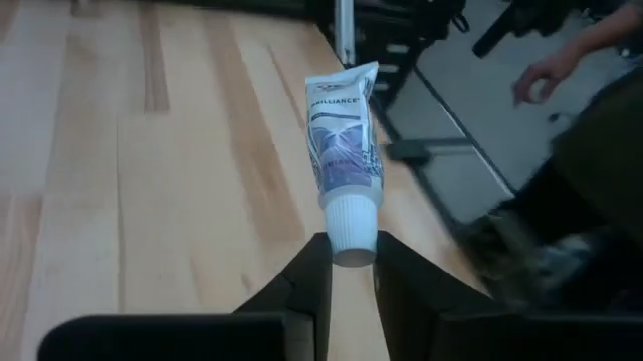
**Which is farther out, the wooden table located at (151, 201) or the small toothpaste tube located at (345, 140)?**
the wooden table

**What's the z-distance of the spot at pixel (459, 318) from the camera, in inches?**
around 2.1 inches

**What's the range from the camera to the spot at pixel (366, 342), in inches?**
around 8.7 inches

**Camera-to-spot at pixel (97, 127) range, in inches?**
around 10.5 inches

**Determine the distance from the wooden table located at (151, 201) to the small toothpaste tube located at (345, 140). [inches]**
around 7.5 inches

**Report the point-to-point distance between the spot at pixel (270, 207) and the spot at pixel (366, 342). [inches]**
around 4.9 inches

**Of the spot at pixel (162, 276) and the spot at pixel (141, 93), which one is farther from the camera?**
the spot at pixel (141, 93)

